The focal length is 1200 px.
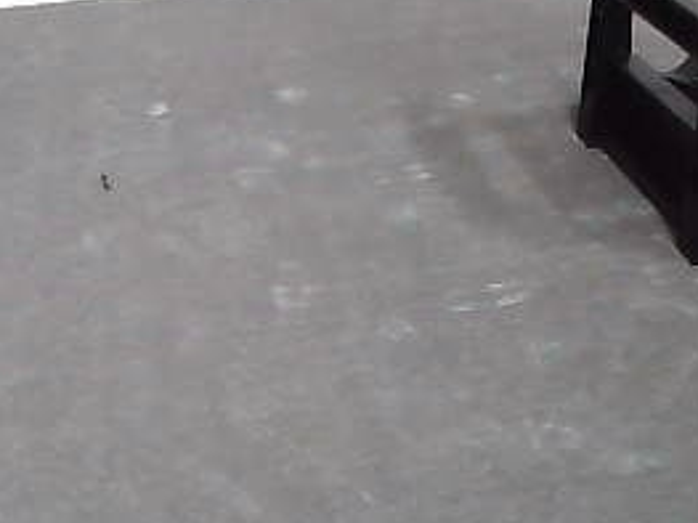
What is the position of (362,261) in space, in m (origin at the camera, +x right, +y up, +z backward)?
(0.005, 0.000, -0.440)

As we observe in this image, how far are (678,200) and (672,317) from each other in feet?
0.21

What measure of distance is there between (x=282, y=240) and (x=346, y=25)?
0.25 meters

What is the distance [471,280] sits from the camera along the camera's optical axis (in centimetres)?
42.7

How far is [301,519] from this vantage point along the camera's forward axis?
1.042ft

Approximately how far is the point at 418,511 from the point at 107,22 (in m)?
0.45

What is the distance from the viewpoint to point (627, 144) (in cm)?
50.2

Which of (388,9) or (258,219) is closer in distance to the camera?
(258,219)

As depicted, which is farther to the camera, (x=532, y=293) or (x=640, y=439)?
(x=532, y=293)

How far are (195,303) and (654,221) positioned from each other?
172 millimetres

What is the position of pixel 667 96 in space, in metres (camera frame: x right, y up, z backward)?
(0.114, 0.059, -0.467)

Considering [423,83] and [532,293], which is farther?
[423,83]

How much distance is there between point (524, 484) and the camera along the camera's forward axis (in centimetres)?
33.1

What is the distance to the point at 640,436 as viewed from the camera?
1.145 feet

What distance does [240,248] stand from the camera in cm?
45.1

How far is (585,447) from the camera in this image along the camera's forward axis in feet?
1.13

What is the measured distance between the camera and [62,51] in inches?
25.54

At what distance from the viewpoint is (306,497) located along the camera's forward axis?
0.32 m

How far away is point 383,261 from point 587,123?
13.2cm

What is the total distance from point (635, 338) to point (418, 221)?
0.10 meters

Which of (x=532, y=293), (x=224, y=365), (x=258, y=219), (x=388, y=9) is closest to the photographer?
(x=224, y=365)

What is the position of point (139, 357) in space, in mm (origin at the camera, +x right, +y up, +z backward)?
(-68, -31, -385)

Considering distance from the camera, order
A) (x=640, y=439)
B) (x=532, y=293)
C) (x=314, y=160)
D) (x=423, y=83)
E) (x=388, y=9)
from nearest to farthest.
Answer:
(x=640, y=439) < (x=532, y=293) < (x=314, y=160) < (x=423, y=83) < (x=388, y=9)
